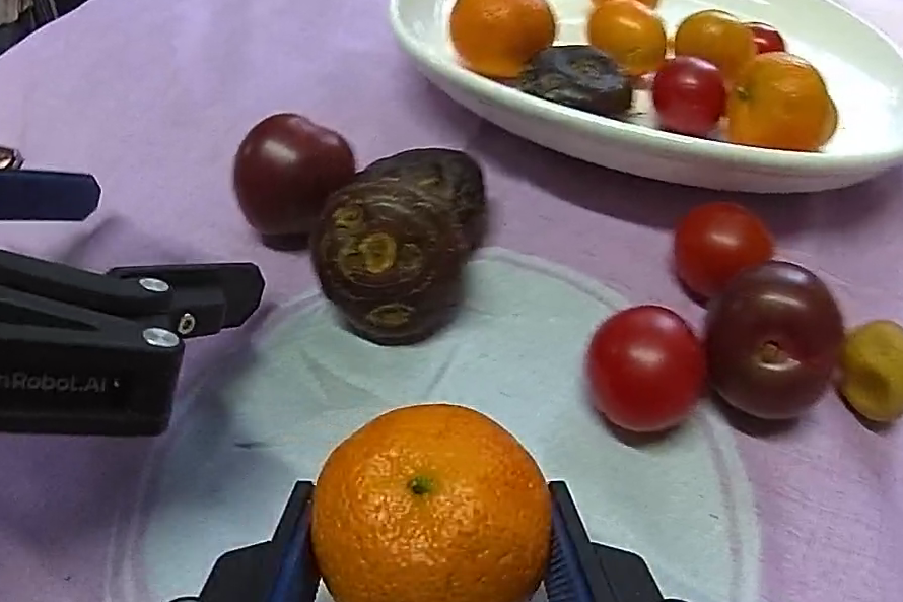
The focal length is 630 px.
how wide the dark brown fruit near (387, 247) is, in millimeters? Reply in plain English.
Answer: A gripper closing on the dark brown fruit near (387, 247) needs an opening of about 40 mm.
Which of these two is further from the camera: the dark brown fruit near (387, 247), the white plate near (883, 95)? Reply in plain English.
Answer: Of the dark brown fruit near (387, 247) and the white plate near (883, 95), the one farther from the camera is the white plate.
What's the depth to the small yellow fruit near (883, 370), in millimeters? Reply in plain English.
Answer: The z-distance from the camera to the small yellow fruit near (883, 370) is 131 mm.
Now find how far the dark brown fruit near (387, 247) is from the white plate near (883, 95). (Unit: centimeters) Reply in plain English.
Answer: The straight-line distance between the white plate near (883, 95) and the dark brown fruit near (387, 247) is 25.2 cm.
